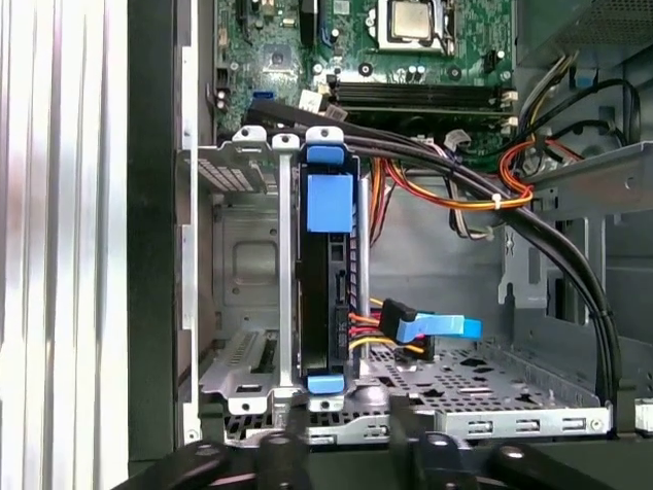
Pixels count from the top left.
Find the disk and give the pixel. x=330, y=296
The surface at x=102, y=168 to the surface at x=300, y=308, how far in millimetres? 244mm
